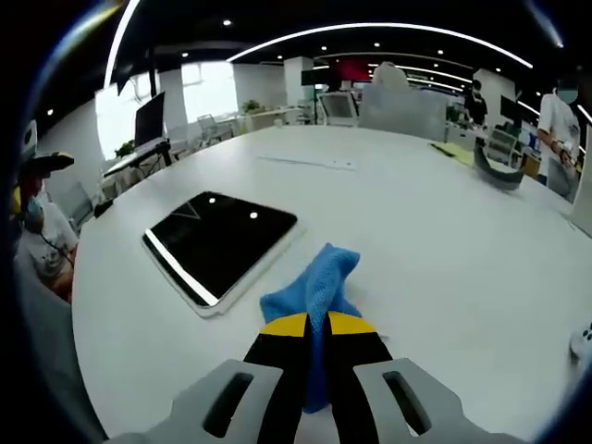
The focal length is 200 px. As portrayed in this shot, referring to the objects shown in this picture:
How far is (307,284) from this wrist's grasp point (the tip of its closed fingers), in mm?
20

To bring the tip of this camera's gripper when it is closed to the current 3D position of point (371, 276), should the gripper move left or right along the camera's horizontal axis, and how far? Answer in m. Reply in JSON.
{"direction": "right", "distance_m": 0.047}

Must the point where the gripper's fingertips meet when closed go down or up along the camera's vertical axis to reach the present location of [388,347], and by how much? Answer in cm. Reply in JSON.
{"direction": "down", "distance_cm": 3.2}

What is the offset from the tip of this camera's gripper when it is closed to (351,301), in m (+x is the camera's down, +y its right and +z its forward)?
(0.006, 0.024, 0.023)

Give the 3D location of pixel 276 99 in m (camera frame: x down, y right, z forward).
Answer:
(-4.220, -1.069, 5.367)

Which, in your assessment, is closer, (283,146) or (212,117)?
(283,146)

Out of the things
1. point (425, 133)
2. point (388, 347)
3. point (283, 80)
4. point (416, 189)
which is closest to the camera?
point (388, 347)

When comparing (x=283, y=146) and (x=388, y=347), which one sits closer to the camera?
(x=388, y=347)

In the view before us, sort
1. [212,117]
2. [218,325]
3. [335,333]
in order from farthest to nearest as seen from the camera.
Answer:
[212,117], [218,325], [335,333]

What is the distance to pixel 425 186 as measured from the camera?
31.4 cm

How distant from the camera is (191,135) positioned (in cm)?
371.6

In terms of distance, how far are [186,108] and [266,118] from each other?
86.84 inches

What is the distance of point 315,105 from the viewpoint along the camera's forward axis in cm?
333.0

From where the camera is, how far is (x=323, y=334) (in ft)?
0.309

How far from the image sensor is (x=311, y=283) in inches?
4.96

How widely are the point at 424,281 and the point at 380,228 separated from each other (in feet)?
0.292

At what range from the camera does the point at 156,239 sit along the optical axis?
0.752 feet

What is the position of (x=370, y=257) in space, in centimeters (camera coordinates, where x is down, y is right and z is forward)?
(3.1, 6.2, 18.8)

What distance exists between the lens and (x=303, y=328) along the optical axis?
85 millimetres

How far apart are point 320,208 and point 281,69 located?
7287mm

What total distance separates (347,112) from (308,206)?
6.239ft

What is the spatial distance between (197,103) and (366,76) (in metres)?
3.999

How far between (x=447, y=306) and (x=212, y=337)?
0.661ft

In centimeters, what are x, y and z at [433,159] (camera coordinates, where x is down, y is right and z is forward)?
(-19.8, 36.5, 46.0)

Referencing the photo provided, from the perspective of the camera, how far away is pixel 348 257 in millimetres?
135

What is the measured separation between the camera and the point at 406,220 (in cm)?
23.3
